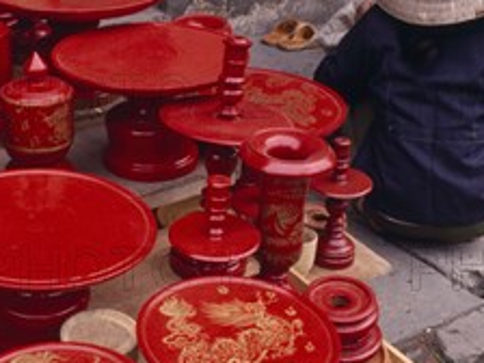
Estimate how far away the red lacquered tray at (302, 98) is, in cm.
233.2
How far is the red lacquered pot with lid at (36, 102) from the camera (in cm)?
199.4
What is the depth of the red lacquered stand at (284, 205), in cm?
186.0
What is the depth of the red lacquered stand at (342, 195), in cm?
217.6
